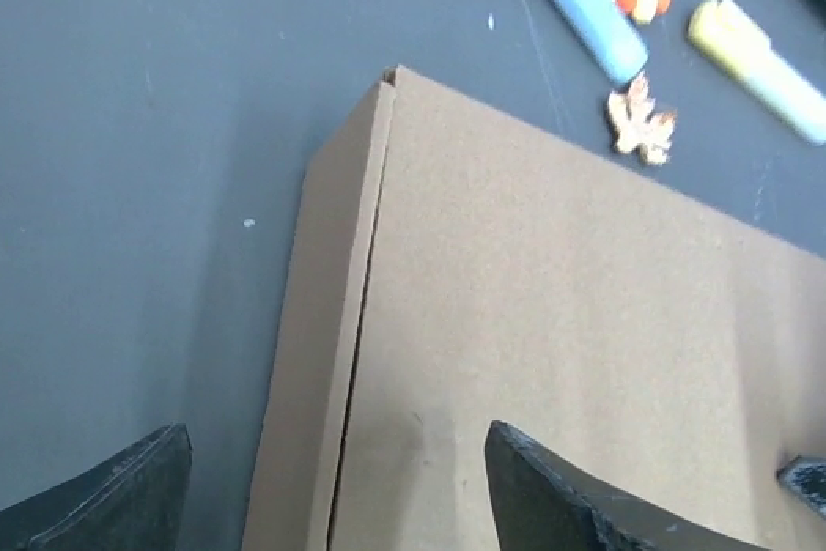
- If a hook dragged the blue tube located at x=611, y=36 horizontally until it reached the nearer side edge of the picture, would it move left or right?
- right
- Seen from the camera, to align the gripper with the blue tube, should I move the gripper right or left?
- right
